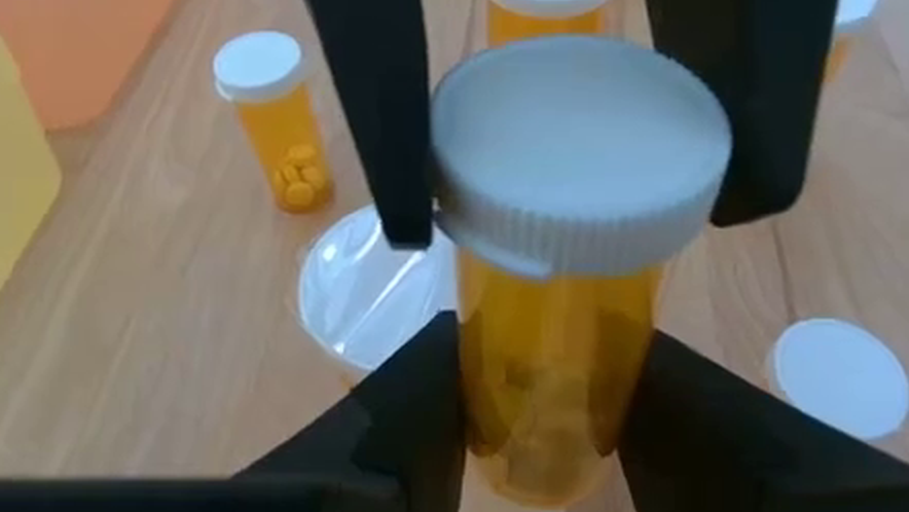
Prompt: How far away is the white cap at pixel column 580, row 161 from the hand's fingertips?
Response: roughly 6.1 cm

